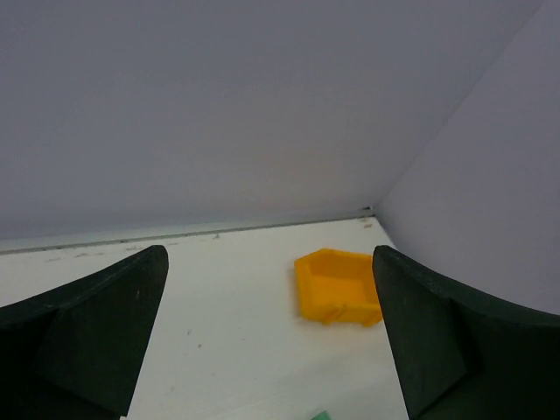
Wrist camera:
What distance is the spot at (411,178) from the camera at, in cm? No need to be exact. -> 84 cm
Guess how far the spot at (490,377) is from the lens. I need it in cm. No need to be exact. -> 7 cm
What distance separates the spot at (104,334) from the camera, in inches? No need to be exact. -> 4 in
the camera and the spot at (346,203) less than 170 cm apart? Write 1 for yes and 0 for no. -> 1
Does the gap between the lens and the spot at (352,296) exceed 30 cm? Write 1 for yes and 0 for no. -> 1
